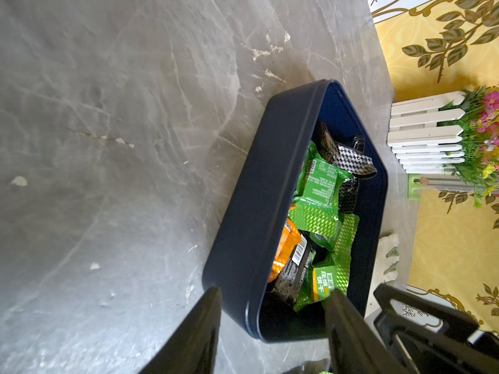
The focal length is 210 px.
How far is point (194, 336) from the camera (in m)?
0.07
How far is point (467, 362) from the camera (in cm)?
13.0
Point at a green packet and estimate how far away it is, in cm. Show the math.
Position in the image: (327, 277)
Edges: (319, 300), (353, 214)
Size in pixels = sqrt((353 - 319)^2 + (300 - 214)^2) = 92 px
Real size ≈ 10.7 cm
Depth = focal length * real size / size in pixels = 210 * 10.7 / 92 = 24.4 cm
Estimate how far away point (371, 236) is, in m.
0.26
